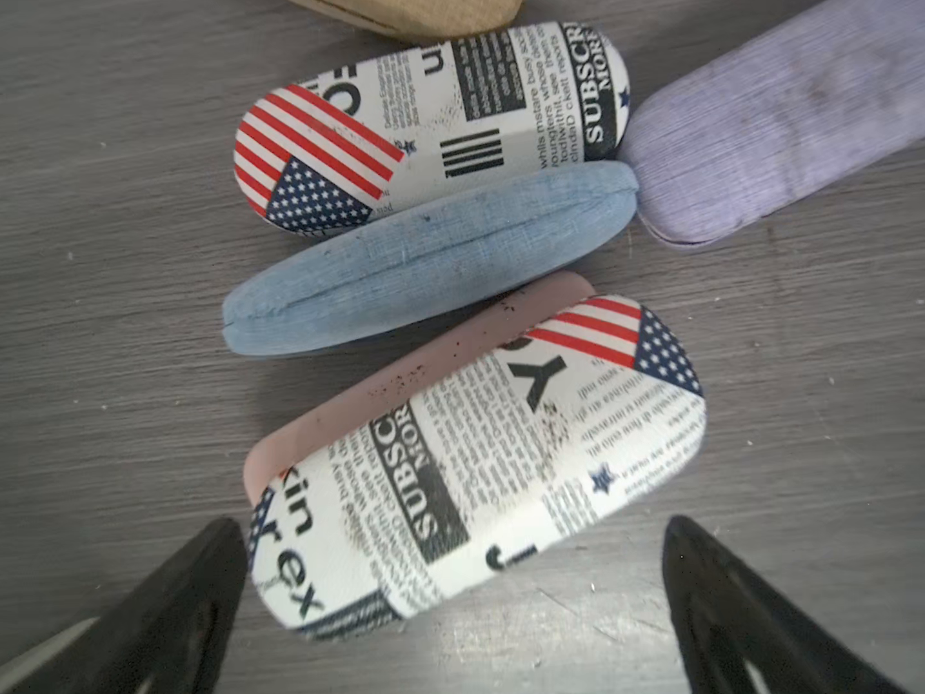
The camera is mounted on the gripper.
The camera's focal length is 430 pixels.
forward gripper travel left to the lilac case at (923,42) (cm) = 12
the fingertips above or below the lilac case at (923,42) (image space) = below
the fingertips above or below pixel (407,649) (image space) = above
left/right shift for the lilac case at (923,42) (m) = right 0.17
